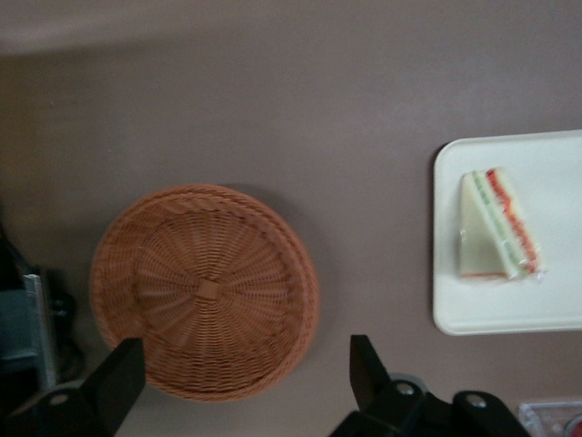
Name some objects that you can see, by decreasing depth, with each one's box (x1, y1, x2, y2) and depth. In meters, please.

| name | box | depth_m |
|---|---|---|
| brown wicker basket | [91, 185, 319, 401] | 0.489 |
| wrapped sandwich | [460, 168, 546, 280] | 0.457 |
| white rectangular tray | [433, 130, 582, 335] | 0.446 |

